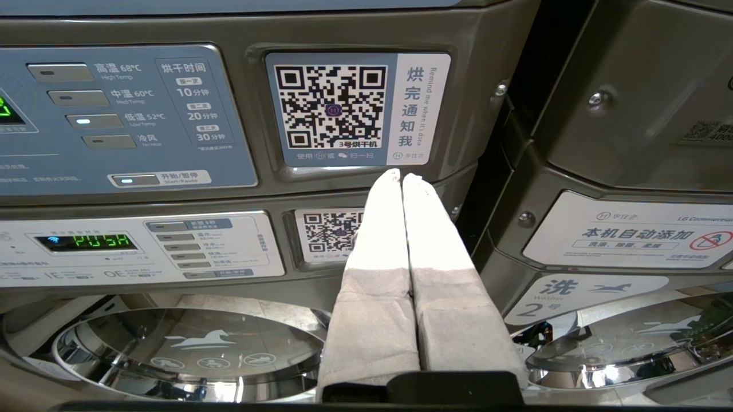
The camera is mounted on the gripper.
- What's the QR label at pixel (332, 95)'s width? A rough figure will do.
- I'd put it at 6 centimeters.
